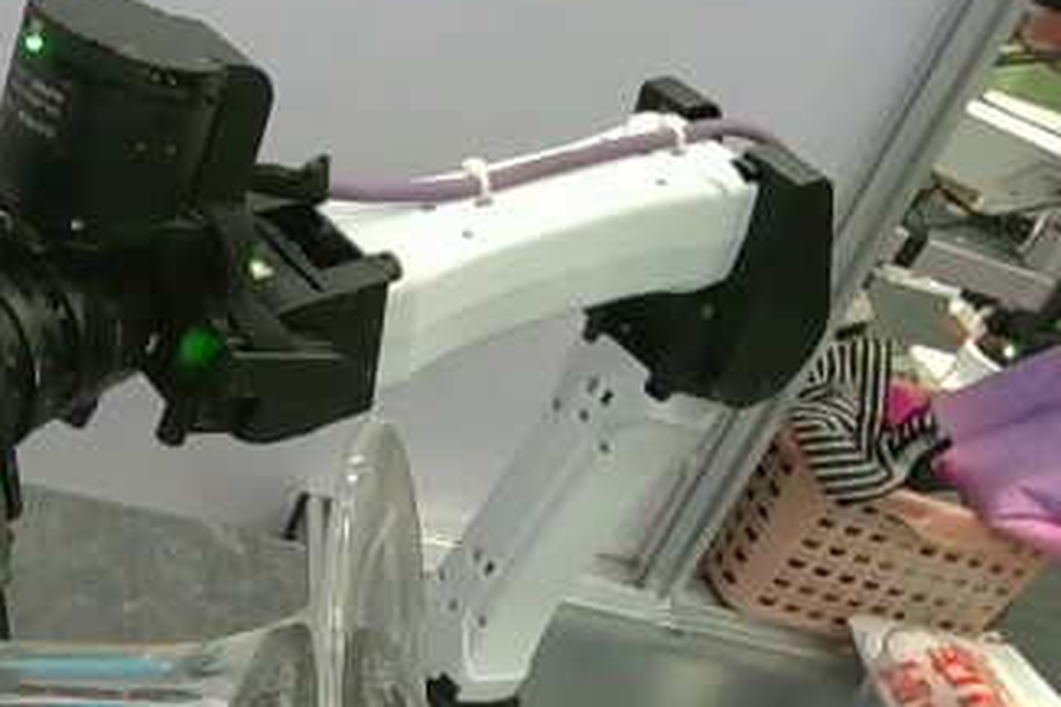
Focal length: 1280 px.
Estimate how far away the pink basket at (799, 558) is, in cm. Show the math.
Real size ~ 23.8 cm
Opposite edges: (735, 509), (995, 622)
Apparent size = sqrt((995 - 735)**2 + (622 - 509)**2) = 283 px
Depth = focal length * real size / apparent size = 1280 * 23.8 / 283 = 107.6 cm
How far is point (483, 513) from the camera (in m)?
0.64
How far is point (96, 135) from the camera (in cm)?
33.6
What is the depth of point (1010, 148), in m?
0.98
